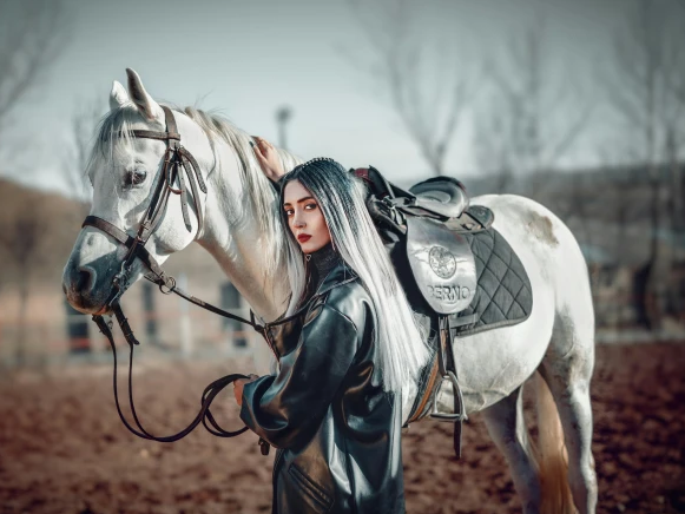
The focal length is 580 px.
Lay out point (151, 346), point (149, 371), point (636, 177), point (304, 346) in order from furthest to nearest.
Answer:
point (636, 177), point (151, 346), point (149, 371), point (304, 346)

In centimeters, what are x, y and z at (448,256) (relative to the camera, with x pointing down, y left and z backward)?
(0, -41, -228)

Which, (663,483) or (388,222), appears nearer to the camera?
(388,222)

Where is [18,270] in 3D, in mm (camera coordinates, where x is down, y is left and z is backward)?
(432, 10320, -17934)

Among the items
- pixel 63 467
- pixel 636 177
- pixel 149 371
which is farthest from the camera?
pixel 636 177

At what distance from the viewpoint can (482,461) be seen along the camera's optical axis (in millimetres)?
5276

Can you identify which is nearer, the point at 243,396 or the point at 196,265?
the point at 243,396

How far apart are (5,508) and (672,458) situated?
5.43m

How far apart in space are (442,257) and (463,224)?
17.4 inches

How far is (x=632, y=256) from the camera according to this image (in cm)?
2563

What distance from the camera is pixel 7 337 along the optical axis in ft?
45.6

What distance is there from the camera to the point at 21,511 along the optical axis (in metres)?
4.41

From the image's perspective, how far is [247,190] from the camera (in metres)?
2.22

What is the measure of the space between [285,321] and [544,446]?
206 cm

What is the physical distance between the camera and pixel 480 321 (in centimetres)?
238

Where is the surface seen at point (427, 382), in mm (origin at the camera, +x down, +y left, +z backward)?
(439, -294, -2068)

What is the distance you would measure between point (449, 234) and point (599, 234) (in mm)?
26129

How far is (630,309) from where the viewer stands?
744 inches

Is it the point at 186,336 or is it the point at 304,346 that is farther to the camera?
the point at 186,336

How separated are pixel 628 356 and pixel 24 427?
999 centimetres

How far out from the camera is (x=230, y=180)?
220 centimetres

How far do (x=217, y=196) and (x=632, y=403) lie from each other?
6.29m

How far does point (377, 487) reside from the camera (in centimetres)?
155
